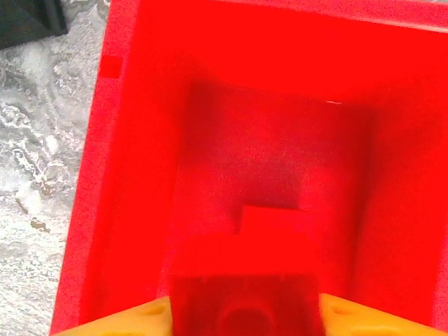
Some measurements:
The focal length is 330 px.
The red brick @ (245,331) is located 2.7 cm from the end effector's fingertips.
